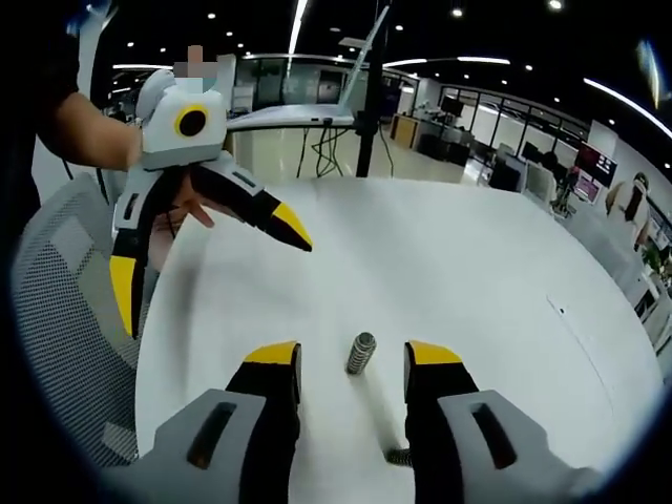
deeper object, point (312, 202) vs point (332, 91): Point (332, 91)
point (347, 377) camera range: 167 millimetres
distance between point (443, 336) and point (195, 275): 297 millimetres
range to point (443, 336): 208 millimetres
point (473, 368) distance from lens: 176 millimetres
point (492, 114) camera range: 3927 millimetres
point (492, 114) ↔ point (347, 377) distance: 6337 millimetres
